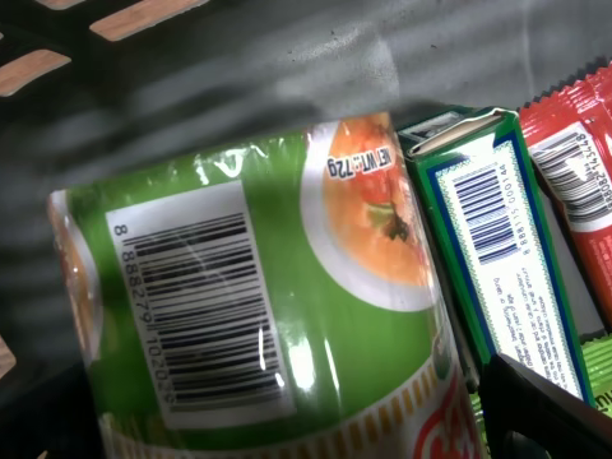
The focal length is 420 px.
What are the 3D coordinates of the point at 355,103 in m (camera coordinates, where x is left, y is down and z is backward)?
(-0.014, -0.036, -0.118)

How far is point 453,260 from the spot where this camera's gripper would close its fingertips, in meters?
0.047

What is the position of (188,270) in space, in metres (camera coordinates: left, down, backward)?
(0.018, 0.006, -0.064)

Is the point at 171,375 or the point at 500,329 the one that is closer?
the point at 171,375

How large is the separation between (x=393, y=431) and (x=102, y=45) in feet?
0.321

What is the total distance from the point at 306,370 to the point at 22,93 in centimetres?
9.1

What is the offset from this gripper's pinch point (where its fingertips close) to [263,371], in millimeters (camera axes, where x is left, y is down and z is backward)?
(4, -12, 31)

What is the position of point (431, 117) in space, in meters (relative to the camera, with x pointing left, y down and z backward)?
(-0.035, -0.031, -0.114)

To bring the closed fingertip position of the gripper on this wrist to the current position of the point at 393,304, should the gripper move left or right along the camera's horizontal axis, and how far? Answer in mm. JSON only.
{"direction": "right", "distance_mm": 17}

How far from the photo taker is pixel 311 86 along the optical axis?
116 mm

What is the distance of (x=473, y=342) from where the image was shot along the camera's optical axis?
0.110m

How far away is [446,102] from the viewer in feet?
0.394

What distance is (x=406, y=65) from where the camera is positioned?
4.57 inches

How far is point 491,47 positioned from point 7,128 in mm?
131

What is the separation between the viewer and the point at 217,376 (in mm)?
64

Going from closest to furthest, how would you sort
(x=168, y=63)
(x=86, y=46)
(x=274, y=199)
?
(x=274, y=199) → (x=86, y=46) → (x=168, y=63)

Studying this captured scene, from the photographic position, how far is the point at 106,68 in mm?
103

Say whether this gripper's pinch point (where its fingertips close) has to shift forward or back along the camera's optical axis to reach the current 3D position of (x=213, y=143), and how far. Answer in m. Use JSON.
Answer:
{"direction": "forward", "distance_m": 0.023}

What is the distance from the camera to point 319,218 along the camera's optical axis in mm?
66

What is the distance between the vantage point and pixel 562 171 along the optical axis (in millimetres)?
122

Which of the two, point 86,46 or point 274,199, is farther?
point 86,46

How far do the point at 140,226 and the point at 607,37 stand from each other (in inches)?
5.33

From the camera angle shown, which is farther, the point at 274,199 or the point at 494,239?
the point at 494,239

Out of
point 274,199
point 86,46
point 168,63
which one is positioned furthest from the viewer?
point 168,63

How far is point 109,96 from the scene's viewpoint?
0.363ft

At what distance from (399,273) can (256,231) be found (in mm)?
26

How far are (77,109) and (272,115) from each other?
2.08 inches
